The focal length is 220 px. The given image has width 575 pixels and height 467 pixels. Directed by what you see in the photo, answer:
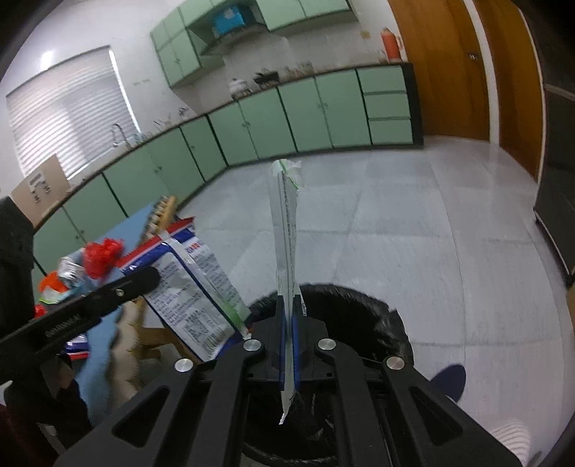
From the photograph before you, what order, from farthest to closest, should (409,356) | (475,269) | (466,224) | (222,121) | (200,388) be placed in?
(222,121) → (466,224) → (475,269) → (409,356) → (200,388)

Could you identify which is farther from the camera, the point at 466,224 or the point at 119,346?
the point at 466,224

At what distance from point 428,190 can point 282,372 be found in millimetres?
1335

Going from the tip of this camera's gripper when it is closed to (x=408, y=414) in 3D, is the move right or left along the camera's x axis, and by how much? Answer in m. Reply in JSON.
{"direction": "right", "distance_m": 0.033}

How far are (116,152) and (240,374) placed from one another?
8.106ft

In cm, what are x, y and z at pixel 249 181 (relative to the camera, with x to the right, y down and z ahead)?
(-34.1, -57.4, 192.0)

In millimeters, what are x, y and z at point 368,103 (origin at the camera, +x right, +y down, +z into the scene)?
(656, -1155, 1443)

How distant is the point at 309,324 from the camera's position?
9.9 centimetres

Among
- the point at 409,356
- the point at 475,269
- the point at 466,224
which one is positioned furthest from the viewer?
the point at 466,224

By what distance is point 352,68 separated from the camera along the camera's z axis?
1279 millimetres

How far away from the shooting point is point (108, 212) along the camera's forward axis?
4.295ft

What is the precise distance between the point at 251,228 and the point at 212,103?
2.367m

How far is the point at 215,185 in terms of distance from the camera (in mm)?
2210

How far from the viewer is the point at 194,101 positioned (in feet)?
7.927

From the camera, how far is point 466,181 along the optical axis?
3.343ft

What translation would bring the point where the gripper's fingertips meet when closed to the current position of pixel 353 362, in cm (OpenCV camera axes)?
(2.2, 0.5, -6.1)

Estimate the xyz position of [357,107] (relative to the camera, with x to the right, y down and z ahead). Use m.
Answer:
(0.575, -1.144, 1.505)

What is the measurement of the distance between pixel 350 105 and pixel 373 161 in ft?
1.729

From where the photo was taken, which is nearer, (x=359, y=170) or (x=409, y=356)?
(x=409, y=356)

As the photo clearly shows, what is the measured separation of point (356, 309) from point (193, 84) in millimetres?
3422

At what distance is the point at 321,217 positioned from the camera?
3.776ft

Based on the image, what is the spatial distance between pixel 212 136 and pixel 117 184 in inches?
49.40

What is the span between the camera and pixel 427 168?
1.264 m

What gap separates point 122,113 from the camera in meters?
1.582

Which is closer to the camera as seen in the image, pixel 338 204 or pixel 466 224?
pixel 466 224

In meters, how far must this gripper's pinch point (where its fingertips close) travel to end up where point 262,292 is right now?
0.753

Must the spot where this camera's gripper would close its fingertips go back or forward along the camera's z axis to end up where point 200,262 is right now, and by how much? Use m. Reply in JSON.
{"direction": "forward", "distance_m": 0.061}
